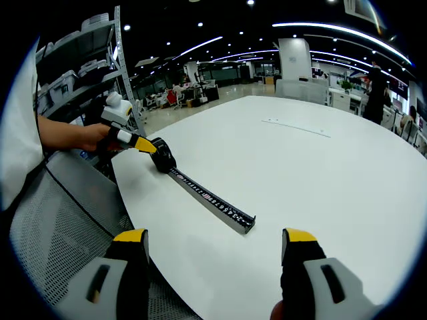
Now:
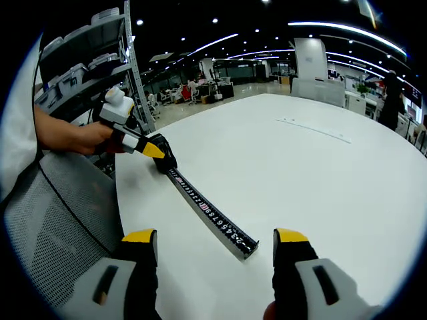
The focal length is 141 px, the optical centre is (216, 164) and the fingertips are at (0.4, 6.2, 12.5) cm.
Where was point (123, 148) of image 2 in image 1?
[120, 144]
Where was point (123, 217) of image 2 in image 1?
[131, 215]
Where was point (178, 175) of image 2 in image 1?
[179, 173]
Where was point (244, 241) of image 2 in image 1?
[243, 219]
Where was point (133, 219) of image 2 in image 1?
[142, 215]
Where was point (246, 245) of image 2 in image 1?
[245, 221]
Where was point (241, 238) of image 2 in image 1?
[241, 217]
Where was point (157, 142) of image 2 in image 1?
[157, 144]
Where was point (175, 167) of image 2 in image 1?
[174, 166]
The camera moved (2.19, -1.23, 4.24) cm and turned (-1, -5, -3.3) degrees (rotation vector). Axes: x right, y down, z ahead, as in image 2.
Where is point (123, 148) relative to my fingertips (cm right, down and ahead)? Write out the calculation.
In image 1: (120, 144)
Lens distortion: too large to triangulate
Depth by eye ≈ 26.1 cm
Right of the camera ≈ -20.3 cm
Down from the camera ≈ -3.6 cm
Offset = (right, down, depth) − fingertips = (-20.3, -3.6, 26.1) − (0.4, 6.2, 12.5) = (-20.7, -9.8, 13.6) cm
Between the fingers? no
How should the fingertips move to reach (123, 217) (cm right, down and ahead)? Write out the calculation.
In image 1: (131, 215)
Lens distortion: too large to triangulate
Depth by eye ≈ 22.9 cm
Right of the camera ≈ -19.1 cm
Down from the camera ≈ 10.7 cm
Offset = (right, down, depth) − fingertips = (-19.1, 10.7, 22.9) − (0.4, 6.2, 12.5) = (-19.5, 4.5, 10.4) cm
Between the fingers? no
